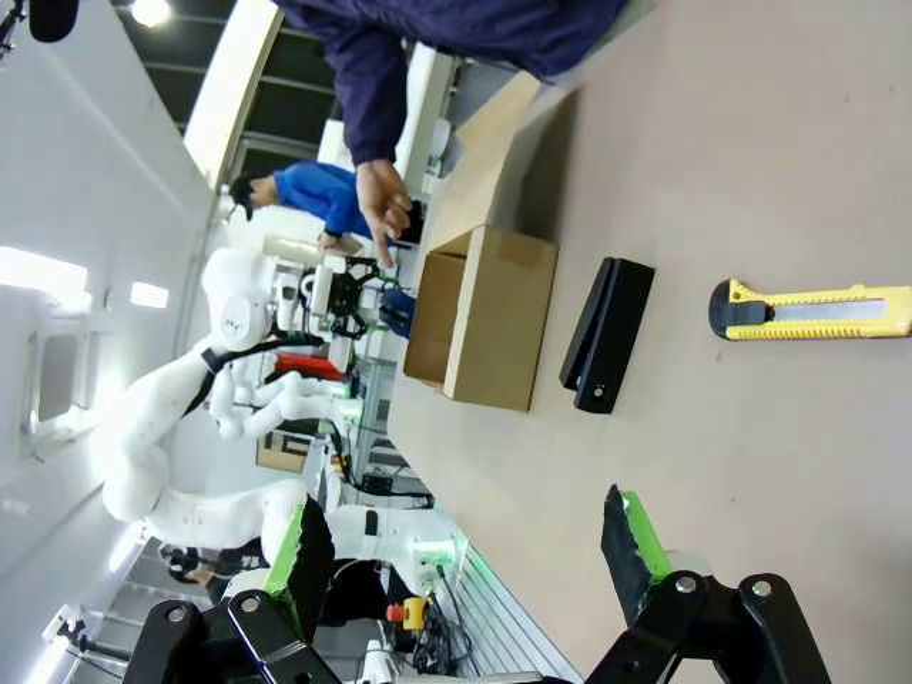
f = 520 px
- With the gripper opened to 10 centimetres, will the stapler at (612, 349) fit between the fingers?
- yes
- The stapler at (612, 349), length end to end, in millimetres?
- 122 millimetres
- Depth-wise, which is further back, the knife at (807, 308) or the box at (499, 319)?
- the box
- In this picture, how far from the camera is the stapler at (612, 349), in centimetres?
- 39.0 centimetres
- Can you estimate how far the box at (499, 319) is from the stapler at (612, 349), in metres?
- 0.156 metres
